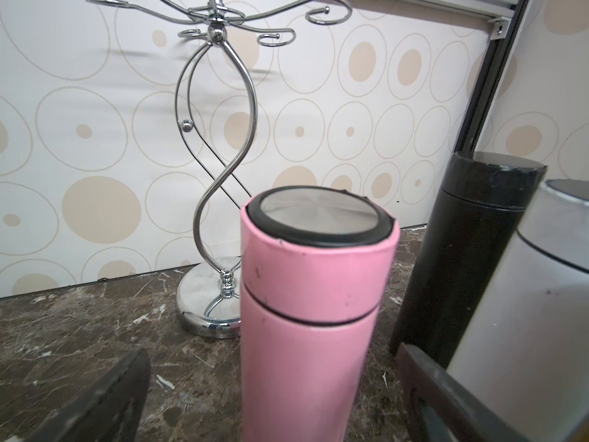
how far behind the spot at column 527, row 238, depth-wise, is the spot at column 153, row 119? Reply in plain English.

The spot at column 153, row 119 is farther from the camera than the spot at column 527, row 238 by 19.9 cm.

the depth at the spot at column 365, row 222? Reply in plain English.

Seen from the camera, the spot at column 365, row 222 lies at a depth of 9.2 cm.

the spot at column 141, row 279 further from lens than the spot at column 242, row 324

yes

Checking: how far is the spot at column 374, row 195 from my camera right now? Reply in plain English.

The spot at column 374, row 195 appears at a camera distance of 59.5 cm.

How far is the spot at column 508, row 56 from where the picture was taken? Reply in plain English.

The distance from the camera to the spot at column 508, row 56 is 54.5 cm.

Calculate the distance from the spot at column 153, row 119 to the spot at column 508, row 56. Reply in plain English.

distance from the spot at column 153, row 119 to the spot at column 508, row 56 is roughly 69.6 cm

